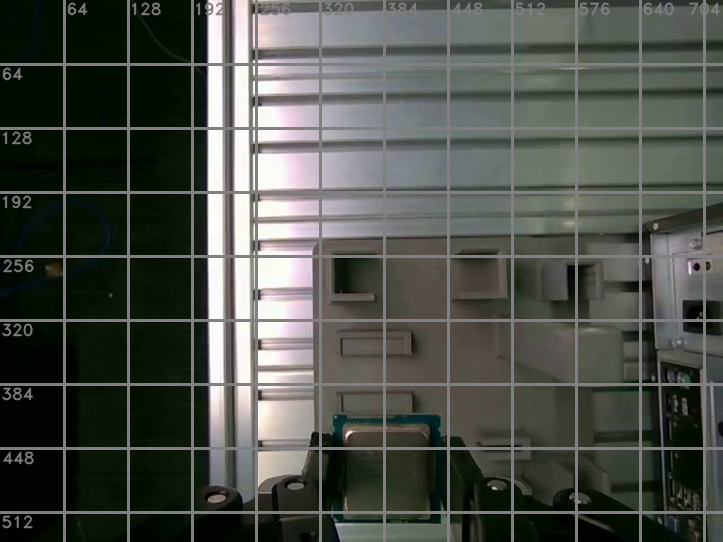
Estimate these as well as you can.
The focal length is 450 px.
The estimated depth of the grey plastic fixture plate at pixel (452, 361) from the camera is 0.35 m.
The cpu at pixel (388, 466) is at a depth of 0.15 m.
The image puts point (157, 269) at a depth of 1.22 m.
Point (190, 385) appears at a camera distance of 1.20 m.
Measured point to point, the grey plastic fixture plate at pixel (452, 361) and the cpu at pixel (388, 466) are 0.21 m apart.
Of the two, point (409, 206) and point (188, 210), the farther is point (188, 210).
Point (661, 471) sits 0.34 m from the camera.
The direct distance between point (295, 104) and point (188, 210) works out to 0.96 m.
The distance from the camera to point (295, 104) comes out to 0.37 m.
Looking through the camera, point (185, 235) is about 1.22 m away.
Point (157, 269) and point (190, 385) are 0.33 m apart.
